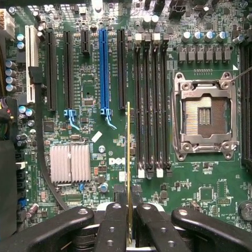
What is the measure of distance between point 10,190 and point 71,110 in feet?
0.342

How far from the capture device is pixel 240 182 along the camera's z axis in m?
0.255

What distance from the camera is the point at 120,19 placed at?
24.5 centimetres

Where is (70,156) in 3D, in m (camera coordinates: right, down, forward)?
(-0.064, 0.035, 0.235)

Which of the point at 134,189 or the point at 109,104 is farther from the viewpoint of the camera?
the point at 109,104

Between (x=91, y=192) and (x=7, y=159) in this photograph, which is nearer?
(x=7, y=159)

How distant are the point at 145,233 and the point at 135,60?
0.649ft

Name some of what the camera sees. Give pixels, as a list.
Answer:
- ram (128, 157)

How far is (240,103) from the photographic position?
0.835 ft

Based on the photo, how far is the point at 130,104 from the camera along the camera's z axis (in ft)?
0.807

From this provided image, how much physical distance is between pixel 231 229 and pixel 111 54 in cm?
21.1

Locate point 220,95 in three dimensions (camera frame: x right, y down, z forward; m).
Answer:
(0.108, -0.035, 0.245)

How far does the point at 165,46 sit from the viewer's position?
23.7cm

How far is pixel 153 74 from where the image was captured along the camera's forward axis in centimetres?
24.6

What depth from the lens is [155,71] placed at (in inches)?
9.70

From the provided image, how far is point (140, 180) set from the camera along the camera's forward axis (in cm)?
24.8

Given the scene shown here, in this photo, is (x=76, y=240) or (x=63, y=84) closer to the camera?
(x=76, y=240)

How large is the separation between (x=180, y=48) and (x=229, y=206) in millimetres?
199
